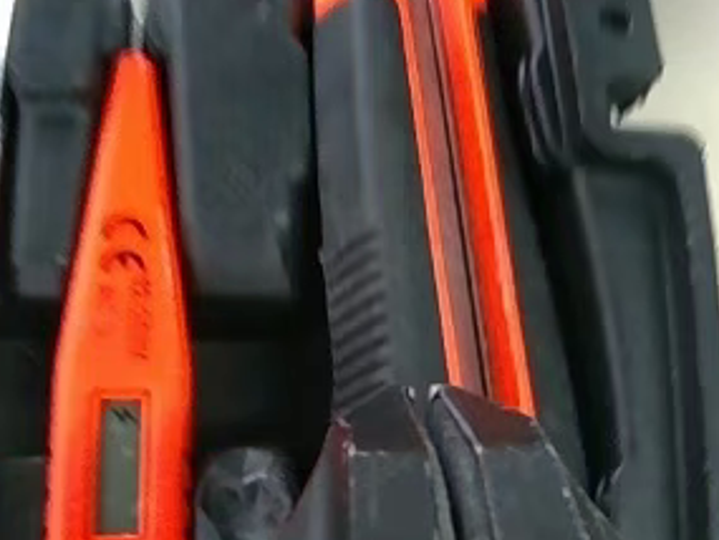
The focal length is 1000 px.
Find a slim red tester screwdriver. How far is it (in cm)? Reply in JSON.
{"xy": [109, 521], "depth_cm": 11.8}
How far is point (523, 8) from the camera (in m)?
0.150
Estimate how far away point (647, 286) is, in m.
0.134
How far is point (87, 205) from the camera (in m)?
0.133
